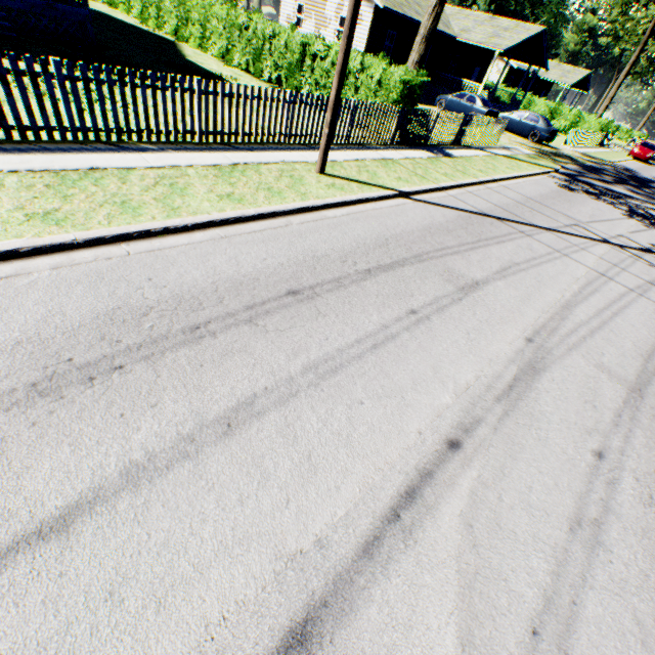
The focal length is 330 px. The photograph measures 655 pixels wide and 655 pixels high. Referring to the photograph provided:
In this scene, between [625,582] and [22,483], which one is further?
[625,582]

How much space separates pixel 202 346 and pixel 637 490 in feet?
15.7

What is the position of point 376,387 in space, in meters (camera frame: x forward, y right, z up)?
(3.61, 0.54, -0.66)

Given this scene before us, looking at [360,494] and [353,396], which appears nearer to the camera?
[360,494]

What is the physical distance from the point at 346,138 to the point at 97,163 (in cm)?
764

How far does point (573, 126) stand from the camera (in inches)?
1375

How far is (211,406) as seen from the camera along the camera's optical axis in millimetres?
2992

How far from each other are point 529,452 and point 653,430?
216 centimetres

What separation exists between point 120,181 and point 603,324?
345 inches

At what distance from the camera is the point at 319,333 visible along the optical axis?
4039mm

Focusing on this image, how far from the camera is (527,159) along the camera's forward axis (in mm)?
17250

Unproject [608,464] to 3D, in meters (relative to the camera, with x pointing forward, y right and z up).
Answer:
(3.57, 3.06, -1.49)

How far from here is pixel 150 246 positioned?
455 cm

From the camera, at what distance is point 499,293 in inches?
231

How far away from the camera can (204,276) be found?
433 centimetres

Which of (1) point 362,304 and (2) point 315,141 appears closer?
(1) point 362,304

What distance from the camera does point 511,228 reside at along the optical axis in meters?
8.66

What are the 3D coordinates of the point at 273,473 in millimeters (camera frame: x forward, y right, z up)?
(2688, -441, -1197)

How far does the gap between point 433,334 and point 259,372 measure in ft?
8.16

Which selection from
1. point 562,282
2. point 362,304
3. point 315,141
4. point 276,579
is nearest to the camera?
point 276,579

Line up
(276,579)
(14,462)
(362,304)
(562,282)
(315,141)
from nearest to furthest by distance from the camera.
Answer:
(276,579) → (14,462) → (362,304) → (562,282) → (315,141)

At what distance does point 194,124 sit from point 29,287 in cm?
578

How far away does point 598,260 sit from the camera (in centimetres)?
841
